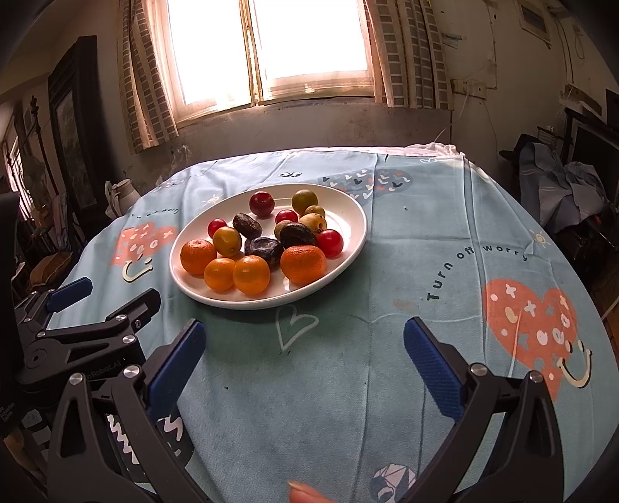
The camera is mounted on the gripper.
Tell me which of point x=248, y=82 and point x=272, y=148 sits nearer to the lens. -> Point x=248, y=82
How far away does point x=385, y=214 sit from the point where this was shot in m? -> 0.320 m
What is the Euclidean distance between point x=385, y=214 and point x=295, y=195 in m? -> 0.133 m
